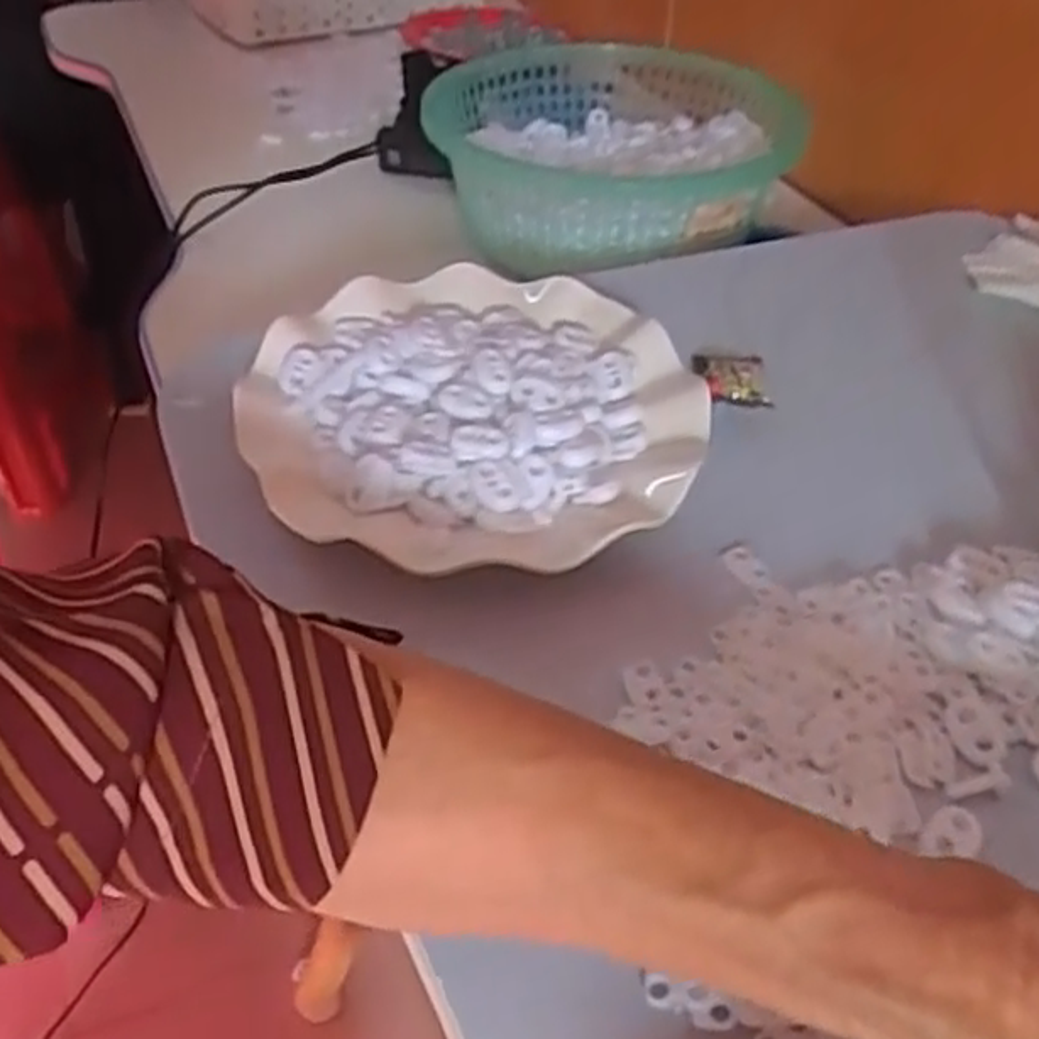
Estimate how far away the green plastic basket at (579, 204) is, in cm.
66.0
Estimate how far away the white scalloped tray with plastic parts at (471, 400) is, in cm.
41.9
